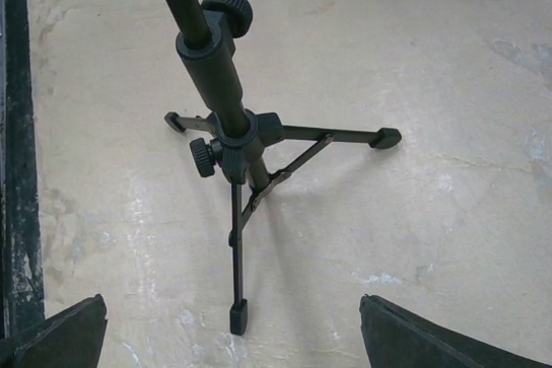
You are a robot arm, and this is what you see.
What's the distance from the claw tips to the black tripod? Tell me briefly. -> Roughly 0.107 meters.
